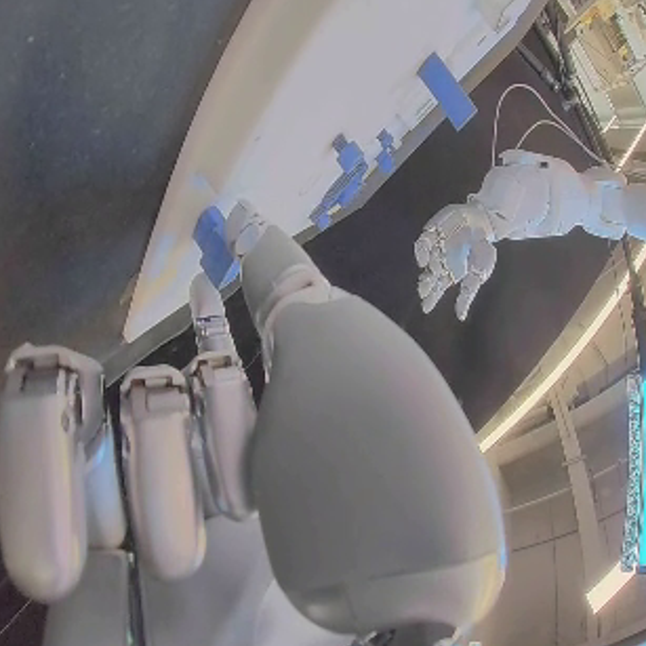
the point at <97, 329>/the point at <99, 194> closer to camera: the point at <99, 194>
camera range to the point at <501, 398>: 1298 millimeters
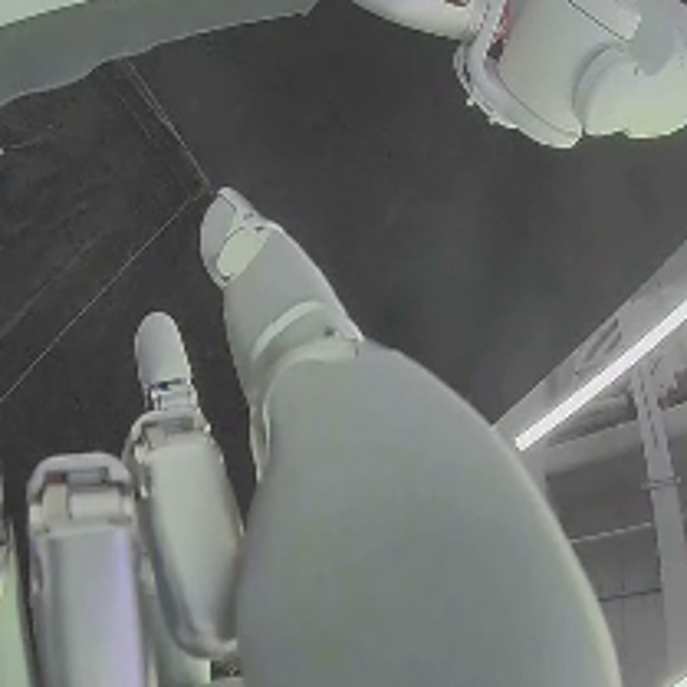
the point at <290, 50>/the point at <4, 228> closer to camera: the point at <4, 228>
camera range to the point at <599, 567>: 2544 millimeters
